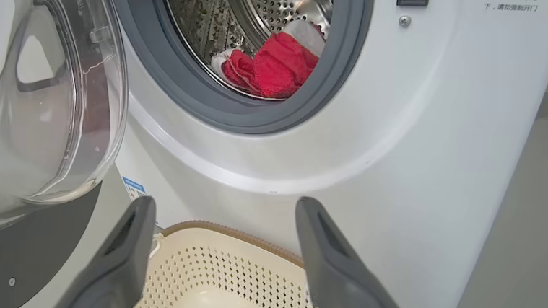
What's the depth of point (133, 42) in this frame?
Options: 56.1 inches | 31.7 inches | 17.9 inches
17.9 inches
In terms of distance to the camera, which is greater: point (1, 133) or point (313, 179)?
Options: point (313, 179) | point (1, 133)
point (313, 179)
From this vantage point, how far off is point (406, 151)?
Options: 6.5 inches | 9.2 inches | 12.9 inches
12.9 inches
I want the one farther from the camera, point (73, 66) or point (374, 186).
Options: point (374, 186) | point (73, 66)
point (374, 186)
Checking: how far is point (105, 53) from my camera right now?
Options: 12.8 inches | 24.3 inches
12.8 inches
